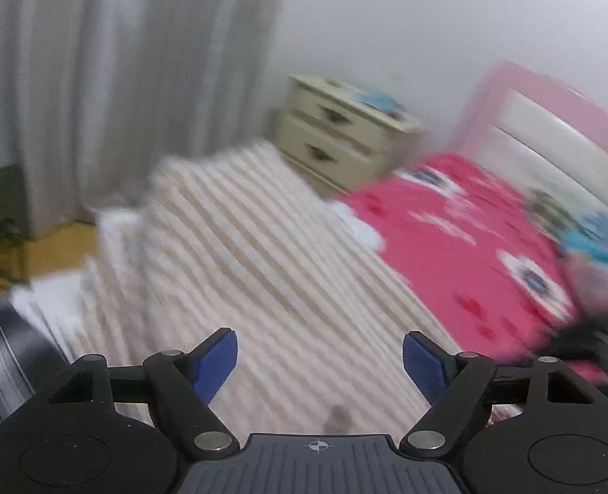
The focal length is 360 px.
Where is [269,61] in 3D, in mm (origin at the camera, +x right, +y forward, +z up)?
(-155, 1408, 799)

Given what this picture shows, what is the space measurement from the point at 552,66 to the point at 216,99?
4.409ft

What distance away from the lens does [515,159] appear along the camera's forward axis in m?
1.252

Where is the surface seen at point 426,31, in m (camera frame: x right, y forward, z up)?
(0.529, 1.318, 0.955)

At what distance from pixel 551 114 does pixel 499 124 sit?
23.7cm

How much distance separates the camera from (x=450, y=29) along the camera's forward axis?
125.9 cm

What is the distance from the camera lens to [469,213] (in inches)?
35.36

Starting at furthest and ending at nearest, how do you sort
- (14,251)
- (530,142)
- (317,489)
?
(530,142) → (14,251) → (317,489)

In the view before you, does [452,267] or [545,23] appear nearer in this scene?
[452,267]

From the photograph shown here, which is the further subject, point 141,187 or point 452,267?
point 141,187

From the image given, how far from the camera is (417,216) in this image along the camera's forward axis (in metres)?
0.760

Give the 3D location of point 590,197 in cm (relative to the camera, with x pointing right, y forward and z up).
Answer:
(113.3, 108.3, 20.2)

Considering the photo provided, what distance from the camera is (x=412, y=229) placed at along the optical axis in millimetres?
706

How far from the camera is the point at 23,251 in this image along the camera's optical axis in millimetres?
894

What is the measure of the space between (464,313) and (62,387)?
1.902 feet

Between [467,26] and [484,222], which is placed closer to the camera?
[484,222]

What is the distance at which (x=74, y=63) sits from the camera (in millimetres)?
752

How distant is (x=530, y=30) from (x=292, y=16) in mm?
1015

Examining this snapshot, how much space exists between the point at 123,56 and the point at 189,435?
1100mm

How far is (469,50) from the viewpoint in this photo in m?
1.250

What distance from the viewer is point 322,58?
4.767 ft

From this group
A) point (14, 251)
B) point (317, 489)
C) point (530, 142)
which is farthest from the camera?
point (530, 142)

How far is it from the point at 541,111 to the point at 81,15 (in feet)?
5.333
